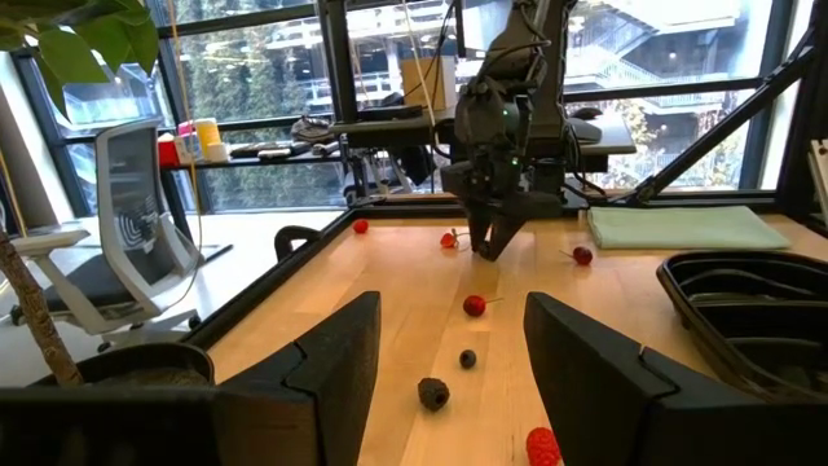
- Which way, left or right, should the red berry near 475,303 be dragged across the image to reach the plant pot near 176,357?
= left
- Tell me which way the black tupperware near 726,308 should move sideways to be centred in the frame.
= left
- i need to know: does the red berry near 475,303 go farther from the camera or closer to the camera when it's moved to the plant pot near 176,357?
= closer
